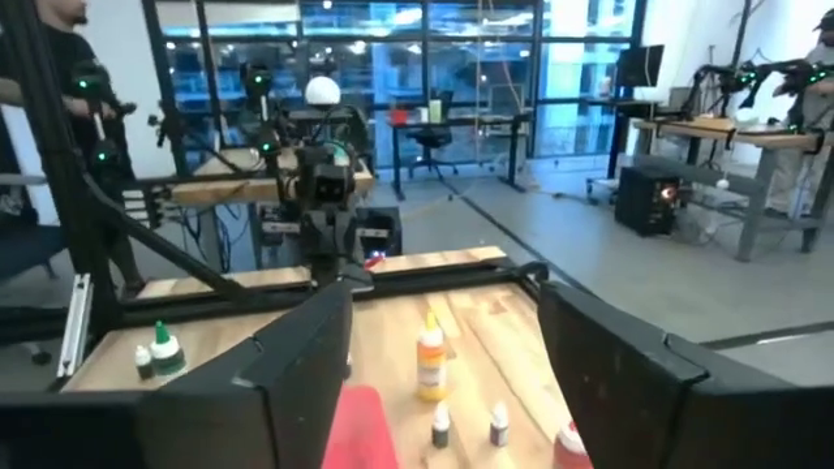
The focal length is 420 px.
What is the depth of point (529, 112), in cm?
438.5
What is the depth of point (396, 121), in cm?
406.2
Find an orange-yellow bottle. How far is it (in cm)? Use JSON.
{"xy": [430, 344], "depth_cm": 50.6}
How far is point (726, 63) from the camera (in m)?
3.305
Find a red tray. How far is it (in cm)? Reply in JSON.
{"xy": [360, 443], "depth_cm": 47.0}
